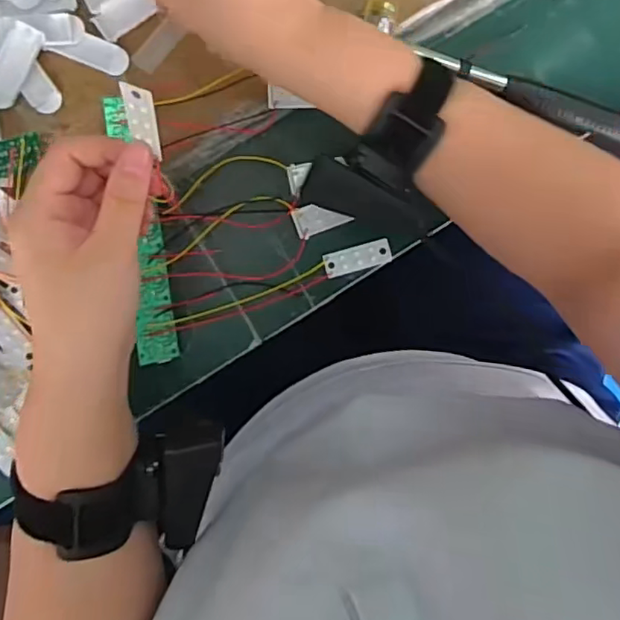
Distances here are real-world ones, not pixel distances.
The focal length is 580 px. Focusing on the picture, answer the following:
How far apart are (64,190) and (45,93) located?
138mm

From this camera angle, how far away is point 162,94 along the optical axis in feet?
1.270

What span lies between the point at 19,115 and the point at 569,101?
0.378 m

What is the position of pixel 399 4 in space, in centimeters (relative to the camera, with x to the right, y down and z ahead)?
(6.3, -21.5, 37.1)

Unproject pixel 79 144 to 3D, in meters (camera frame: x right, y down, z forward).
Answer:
(-0.116, -0.085, 0.280)

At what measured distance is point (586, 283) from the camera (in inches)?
12.37

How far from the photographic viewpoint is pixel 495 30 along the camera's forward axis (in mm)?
391

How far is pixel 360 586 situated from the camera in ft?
0.848

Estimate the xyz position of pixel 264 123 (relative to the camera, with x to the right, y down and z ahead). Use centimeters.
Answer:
(-3.2, -13.3, 38.6)

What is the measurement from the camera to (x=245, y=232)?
39.3 cm

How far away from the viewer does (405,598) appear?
0.252 m

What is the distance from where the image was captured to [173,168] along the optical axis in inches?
15.24

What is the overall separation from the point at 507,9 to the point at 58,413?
387mm

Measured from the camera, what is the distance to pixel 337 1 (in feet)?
1.235

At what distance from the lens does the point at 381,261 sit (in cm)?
40.4

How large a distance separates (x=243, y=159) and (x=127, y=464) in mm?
195

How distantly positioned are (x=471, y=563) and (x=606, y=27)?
36.9cm

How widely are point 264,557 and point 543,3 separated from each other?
0.396 m
